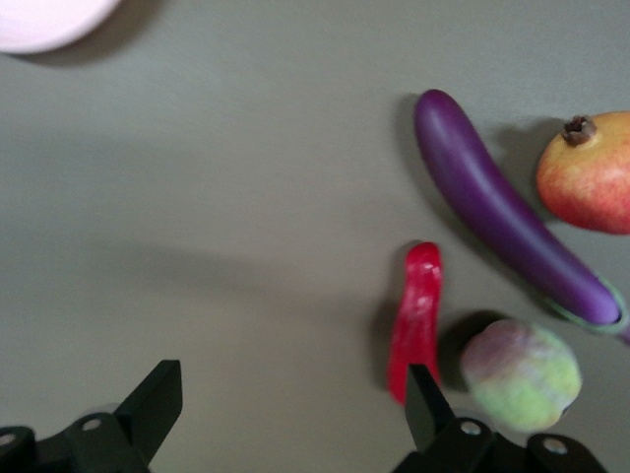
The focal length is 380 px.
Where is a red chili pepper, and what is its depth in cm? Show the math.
Location: (414, 339)
Edges: (395, 322), (436, 323)
Apparent size = √((436 - 395)² + (323 - 322)²) = 41 px
True size ≈ 3.1 cm
Depth = focal length · true size / apparent size = 380 · 3.1 / 41 = 28.7 cm
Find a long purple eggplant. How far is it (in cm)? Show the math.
Location: (467, 176)
Edges: (484, 243), (528, 206)
Apparent size = √((528 - 484)² + (243 - 206)²) = 57 px
True size ≈ 3.8 cm
Depth = focal length · true size / apparent size = 380 · 3.8 / 57 = 25.3 cm
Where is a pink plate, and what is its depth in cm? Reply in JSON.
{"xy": [33, 25], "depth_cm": 25.3}
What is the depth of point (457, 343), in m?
0.324
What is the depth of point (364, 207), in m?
0.294
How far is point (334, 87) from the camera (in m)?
0.271
